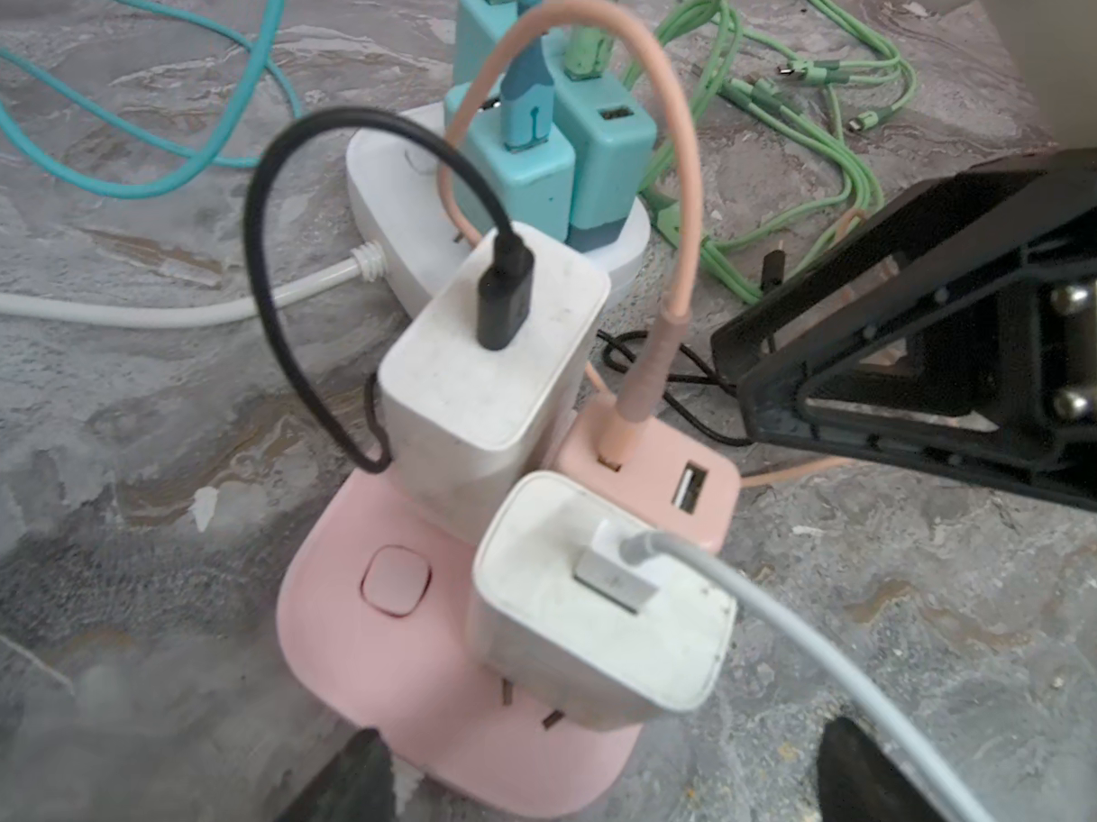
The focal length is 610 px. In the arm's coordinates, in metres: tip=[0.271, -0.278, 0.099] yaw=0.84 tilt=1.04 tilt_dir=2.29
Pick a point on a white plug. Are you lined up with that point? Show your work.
White plug: at (599, 638)
Spot straight below the gripper: (543, 780)
Error right in the image ≈ 0.000 m
Error up in the image ≈ 0.018 m
Image right, in the arm's axes = (cos(yaw), sin(yaw)) = (cos(0.84), sin(0.84)) = (0.667, 0.745)
Image up, in the arm's axes = (-sin(yaw), cos(yaw)) = (-0.745, 0.667)
Move = error right · image right + error up · image up = 0.000 · (0.667, 0.745) + 0.018 · (-0.745, 0.667) = (-0.013, 0.012) m
New position = tip + move = (0.271, -0.278) + (-0.013, 0.012) = (0.258, -0.266) m
Distance to move = √((-0.013)² + 0.012²) = 0.018 m
Lined up (within 0.02 m)? 0.018 < 0.02, so yes
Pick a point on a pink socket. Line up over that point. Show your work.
Pink socket: at (355, 648)
Spot straight below the gripper: (543, 780)
Error right in the image ≈ -0.047 m
Error up in the image ≈ 0.026 m
Image right, in the arm's axes = (cos(yaw), sin(yaw)) = (cos(0.84), sin(0.84)) = (0.667, 0.745)
Image up, in the arm's axes = (-sin(yaw), cos(yaw)) = (-0.745, 0.667)
Move = error right · image right + error up · image up = -0.047 · (0.667, 0.745) + 0.026 · (-0.745, 0.667) = (-0.051, -0.018) m
New position = tip + move = (0.271, -0.278) + (-0.051, -0.018) = (0.220, -0.296) m
Distance to move = √((-0.051)² + (-0.018)²) = 0.054 m
Lined up before the move (within 0.02 m)? 0.054 ≥ 0.02, so no
